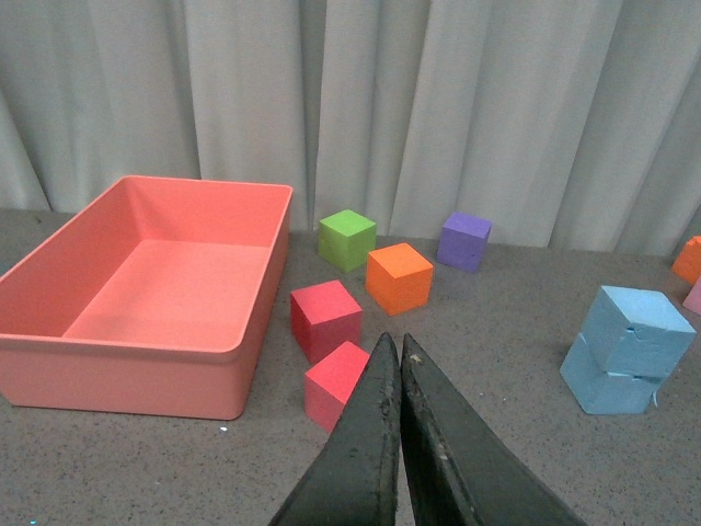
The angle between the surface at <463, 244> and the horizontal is 84°.
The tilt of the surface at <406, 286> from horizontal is 89°.
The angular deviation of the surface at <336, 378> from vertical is 89°.
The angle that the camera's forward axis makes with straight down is 58°.
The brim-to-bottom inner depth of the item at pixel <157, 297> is 10.0cm.
